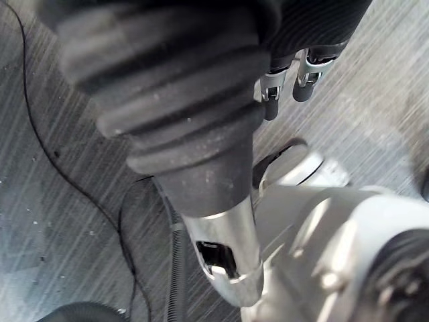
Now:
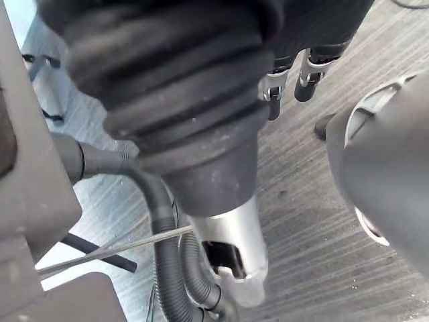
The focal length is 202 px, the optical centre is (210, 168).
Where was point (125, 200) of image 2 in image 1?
[73, 279]
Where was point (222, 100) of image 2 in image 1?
on the gripper
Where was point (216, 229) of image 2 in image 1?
moved
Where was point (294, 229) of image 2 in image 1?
hidden
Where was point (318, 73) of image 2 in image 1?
on the gripper
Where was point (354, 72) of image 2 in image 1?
hidden
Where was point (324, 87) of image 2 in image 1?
hidden
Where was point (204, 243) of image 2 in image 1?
on the gripper
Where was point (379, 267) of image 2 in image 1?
hidden
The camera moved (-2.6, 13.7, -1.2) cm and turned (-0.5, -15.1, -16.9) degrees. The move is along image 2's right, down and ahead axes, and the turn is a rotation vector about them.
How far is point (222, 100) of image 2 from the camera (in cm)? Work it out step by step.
In image 1: it moves with the camera, so can't triangulate
Estimated depth ≈ 5.2 cm
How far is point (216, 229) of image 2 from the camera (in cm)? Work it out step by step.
In image 1: it moved, so can't triangulate
Estimated depth ≈ 6.4 cm
